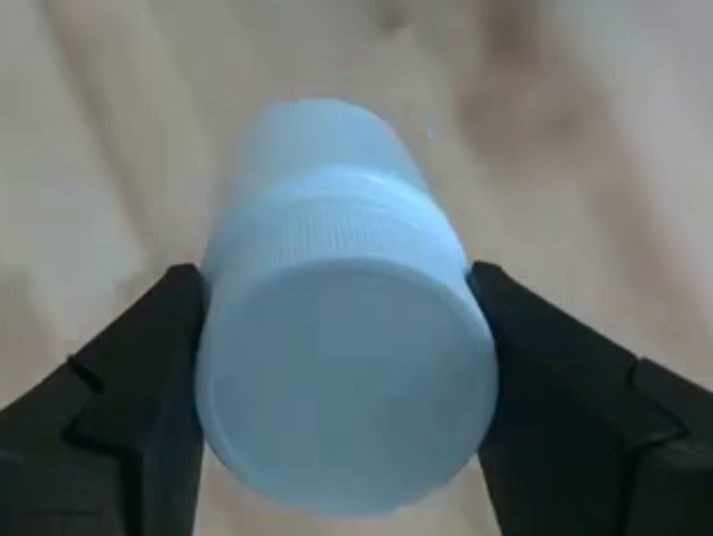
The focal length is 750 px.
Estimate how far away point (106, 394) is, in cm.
6.9
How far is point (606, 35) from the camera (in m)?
0.30
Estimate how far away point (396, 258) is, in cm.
8.4
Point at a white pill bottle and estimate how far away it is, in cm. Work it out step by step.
Position in the image: (336, 288)
Edges: (208, 307), (479, 307)
Size in the image = 479 - 208 = 271 px
Actual size ~ 3.1 cm
Distance from the camera = focal length * actual size / size in the image = 750 * 3.1 / 271 = 8.6 cm
